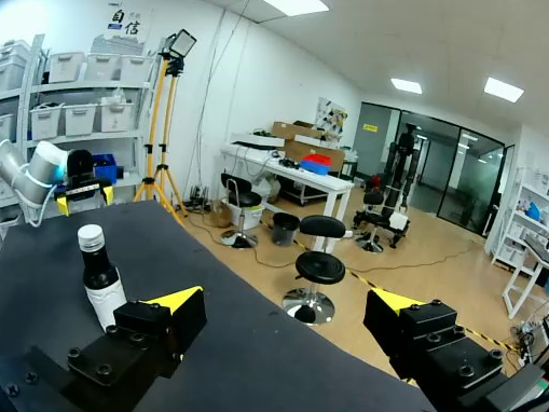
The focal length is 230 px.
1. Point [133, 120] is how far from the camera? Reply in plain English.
Close to 5.8 feet.
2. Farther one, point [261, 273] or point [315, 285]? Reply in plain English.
It's point [261, 273].
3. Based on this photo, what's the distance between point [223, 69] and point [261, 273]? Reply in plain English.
The distance is about 7.6 feet.
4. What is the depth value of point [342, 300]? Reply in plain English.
5.1 feet.
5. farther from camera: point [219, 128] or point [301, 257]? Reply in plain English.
My answer is point [219, 128].
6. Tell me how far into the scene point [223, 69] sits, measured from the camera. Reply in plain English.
7.7 feet or so.
